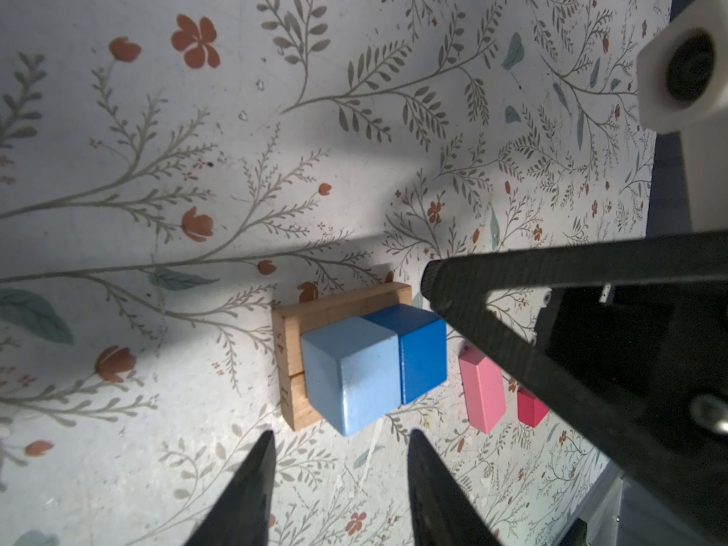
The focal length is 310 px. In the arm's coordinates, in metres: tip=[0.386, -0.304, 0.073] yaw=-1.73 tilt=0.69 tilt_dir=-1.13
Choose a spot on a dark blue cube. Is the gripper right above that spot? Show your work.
Dark blue cube: at (421, 354)
Going straight down, the gripper lands at: (268, 381)
Offset right in the picture ≈ 0.051 m
Offset up in the picture ≈ 0.014 m
Picture right, in the arm's axes = (cos(yaw), sin(yaw)) = (cos(-1.73), sin(-1.73)) = (-0.159, -0.987)
Picture up, in the arm's axes = (-sin(yaw), cos(yaw)) = (0.987, -0.159)
Move = offset right × picture right + offset up × picture up = 0.051 × (-0.159, -0.987) + 0.014 × (0.987, -0.159) = (0.006, -0.053) m
New position = tip + move = (0.386, -0.304) + (0.006, -0.053) = (0.392, -0.357) m
Length of the move = √(0.006² + (-0.053)²) = 0.053 m
Lined up (within 0.02 m)? 0.053 ≥ 0.02, so no
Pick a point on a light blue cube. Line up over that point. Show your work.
Light blue cube: at (350, 373)
Going straight down, the gripper lands at: (268, 381)
Offset right in the picture ≈ 0.014 m
Offset up in the picture ≈ 0.014 m
Picture right, in the arm's axes = (cos(yaw), sin(yaw)) = (cos(-1.73), sin(-1.73)) = (-0.159, -0.987)
Picture up, in the arm's axes = (-sin(yaw), cos(yaw)) = (0.987, -0.159)
Move = offset right × picture right + offset up × picture up = 0.014 × (-0.159, -0.987) + 0.014 × (0.987, -0.159) = (0.012, -0.016) m
New position = tip + move = (0.386, -0.304) + (0.012, -0.016) = (0.398, -0.320) m
Length of the move = √(0.012² + (-0.016)²) = 0.02000 m
Lined up already (within 0.02 m)? 0.02000 ≥ 0.02, so no
